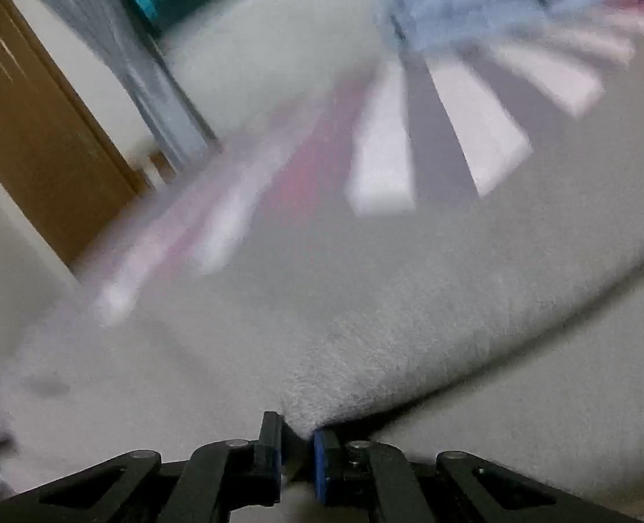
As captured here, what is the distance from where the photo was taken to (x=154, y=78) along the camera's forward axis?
1.550m

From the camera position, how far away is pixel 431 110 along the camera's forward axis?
18.07 inches

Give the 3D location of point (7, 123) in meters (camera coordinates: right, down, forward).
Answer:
(-1.608, -0.798, 1.710)

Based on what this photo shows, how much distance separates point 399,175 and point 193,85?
160.5 cm

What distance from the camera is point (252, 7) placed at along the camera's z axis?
1485 mm

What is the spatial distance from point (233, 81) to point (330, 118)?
112.8cm

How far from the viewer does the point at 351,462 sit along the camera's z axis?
0.291ft

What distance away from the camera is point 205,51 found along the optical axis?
1591 millimetres

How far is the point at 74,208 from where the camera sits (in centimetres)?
196.1

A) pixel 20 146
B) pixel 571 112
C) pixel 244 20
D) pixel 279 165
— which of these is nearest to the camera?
pixel 571 112

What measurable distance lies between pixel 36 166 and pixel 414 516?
2.390m

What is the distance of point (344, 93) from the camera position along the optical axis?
89.9 centimetres

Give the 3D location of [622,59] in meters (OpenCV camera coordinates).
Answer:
(0.323, -0.232, 0.339)

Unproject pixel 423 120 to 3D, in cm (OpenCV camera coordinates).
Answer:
(11.1, -15.6, 44.1)

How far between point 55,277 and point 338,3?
2091 millimetres

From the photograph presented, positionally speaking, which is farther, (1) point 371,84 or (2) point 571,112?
(1) point 371,84

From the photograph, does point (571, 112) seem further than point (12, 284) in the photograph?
No

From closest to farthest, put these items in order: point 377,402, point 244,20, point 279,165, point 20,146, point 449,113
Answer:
point 377,402
point 449,113
point 279,165
point 244,20
point 20,146

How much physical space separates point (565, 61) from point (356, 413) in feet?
1.568

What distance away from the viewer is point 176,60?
1.622 meters

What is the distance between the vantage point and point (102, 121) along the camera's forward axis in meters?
1.734

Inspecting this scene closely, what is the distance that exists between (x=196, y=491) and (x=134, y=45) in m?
1.858

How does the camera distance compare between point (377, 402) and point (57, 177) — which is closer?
point (377, 402)
